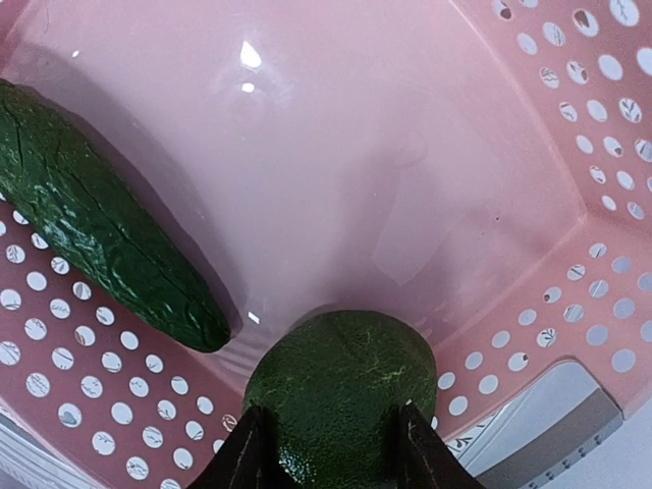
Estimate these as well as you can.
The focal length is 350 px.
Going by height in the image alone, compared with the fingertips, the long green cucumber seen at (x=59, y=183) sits higher.
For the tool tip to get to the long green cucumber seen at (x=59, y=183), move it 9 cm left, 7 cm up and 3 cm forward.
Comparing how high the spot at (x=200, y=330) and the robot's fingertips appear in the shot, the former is higher.
